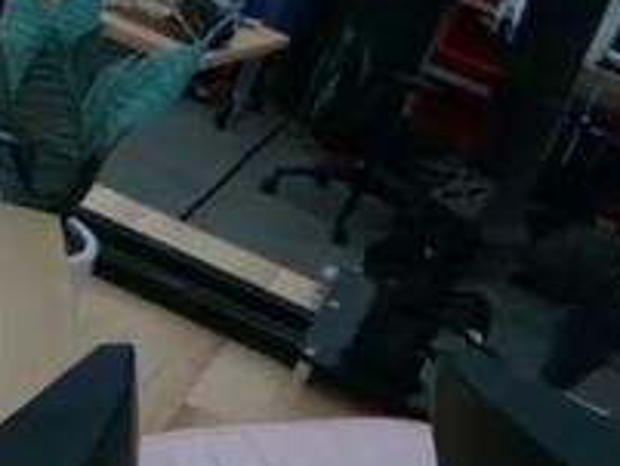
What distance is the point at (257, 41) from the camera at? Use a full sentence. The camera sees the point at (257, 41) at a depth of 94 inches.
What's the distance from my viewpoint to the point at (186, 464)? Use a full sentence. The z-distance from the camera to the point at (186, 464) is 21 inches.
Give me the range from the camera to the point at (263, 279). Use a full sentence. The range from the camera to the point at (263, 279) is 35 inches.
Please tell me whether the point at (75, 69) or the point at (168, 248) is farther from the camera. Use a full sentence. Between the point at (75, 69) and the point at (168, 248), the one lying at greater depth is the point at (168, 248).
